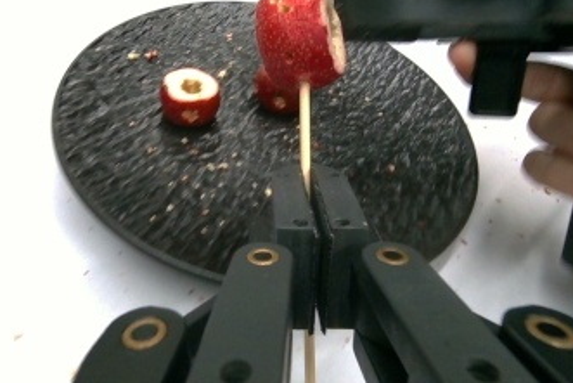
In the camera image, which way should you move to go from the red cored fruit at (191, 87) toward the red-skinned fruit slice at (277, 99), left or right?
right

If this photo were rotated 180 degrees, would the black plate at (170, 181) end up left of centre?
no

If the image were rotated by two quarter turns, would the red cored fruit at (191, 87) sit on the right or left?
right

